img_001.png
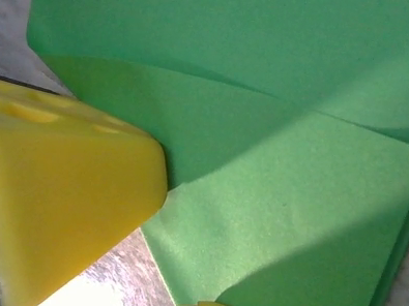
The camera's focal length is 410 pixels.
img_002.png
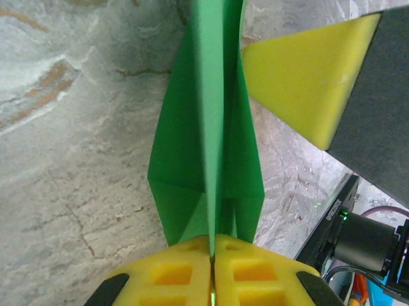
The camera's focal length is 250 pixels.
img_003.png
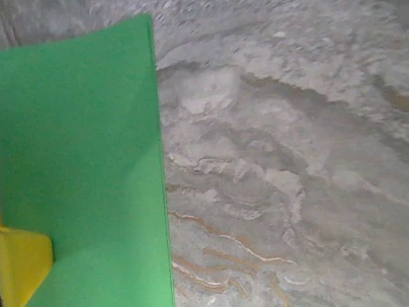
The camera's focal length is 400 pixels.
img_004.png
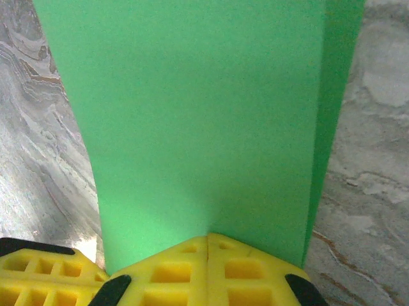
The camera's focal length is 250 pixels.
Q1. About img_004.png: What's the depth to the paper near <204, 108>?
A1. I'd estimate 0.081 m.

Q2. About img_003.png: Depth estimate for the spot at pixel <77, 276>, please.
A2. The depth is 0.181 m.

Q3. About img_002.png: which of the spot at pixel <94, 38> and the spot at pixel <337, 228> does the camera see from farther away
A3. The spot at pixel <337, 228> is further.

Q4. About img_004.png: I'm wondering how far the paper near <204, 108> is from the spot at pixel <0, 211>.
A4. It comes to 0.245 m.

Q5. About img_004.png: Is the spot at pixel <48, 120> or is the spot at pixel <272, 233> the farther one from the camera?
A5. Farther: the spot at pixel <48, 120>

